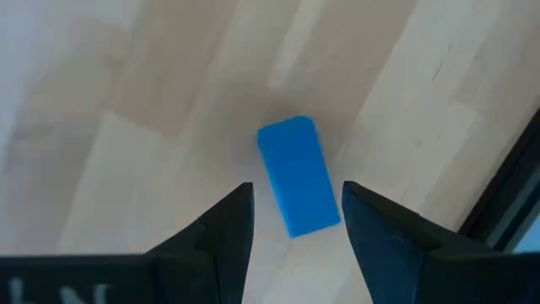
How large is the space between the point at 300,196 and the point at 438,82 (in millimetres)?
112

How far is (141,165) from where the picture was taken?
175 mm

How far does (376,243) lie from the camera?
0.078m

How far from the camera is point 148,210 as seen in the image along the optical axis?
0.181 m

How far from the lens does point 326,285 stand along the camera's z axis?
19.5cm

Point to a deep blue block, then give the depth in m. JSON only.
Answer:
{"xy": [297, 172], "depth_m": 0.147}

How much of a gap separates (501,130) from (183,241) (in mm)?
207

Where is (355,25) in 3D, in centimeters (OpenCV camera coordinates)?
(5.1, -7.4, 16.1)

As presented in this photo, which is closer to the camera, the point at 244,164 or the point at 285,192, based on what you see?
the point at 285,192

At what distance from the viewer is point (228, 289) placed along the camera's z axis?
0.074 m

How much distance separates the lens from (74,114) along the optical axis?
167mm

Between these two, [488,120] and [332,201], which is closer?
[332,201]

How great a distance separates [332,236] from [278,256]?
0.039 meters

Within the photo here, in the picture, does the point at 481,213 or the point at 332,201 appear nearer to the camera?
the point at 332,201

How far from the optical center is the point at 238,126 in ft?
0.561

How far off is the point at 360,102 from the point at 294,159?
0.200 feet

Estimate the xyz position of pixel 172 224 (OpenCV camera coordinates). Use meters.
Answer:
(-0.065, 0.049, 0.183)

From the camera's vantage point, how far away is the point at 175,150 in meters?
0.173
